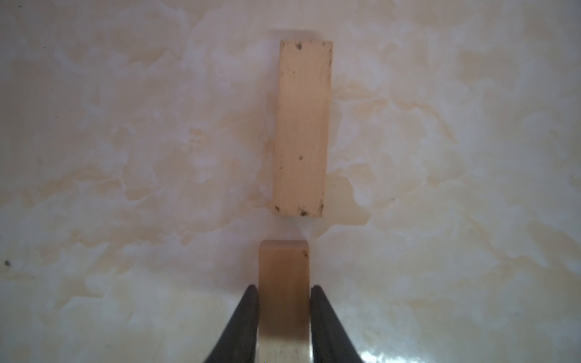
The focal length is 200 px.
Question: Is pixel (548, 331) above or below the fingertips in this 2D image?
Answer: below

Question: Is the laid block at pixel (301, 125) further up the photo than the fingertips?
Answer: yes

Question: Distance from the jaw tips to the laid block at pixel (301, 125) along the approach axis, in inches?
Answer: 1.2

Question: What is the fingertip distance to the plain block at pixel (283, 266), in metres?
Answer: 0.018

